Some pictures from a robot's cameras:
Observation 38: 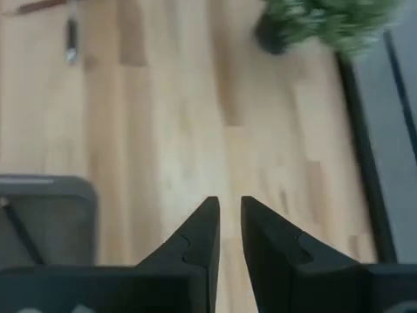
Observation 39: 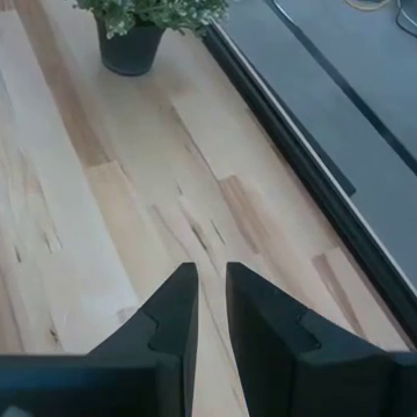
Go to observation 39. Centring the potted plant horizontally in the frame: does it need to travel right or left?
Right.
